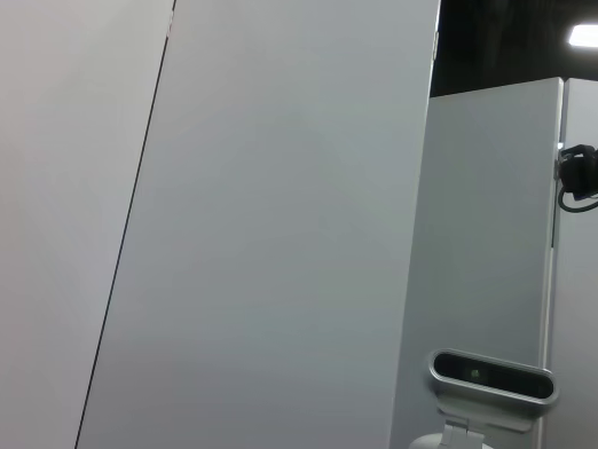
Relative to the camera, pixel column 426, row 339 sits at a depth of 1449 millimeters.
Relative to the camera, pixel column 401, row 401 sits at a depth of 1423 millimeters.
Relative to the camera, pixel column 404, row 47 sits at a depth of 1008 millimeters.
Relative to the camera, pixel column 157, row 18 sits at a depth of 1007 millimeters.
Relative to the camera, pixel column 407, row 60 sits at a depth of 1002 millimeters.
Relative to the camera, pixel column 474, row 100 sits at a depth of 1624 millimeters.
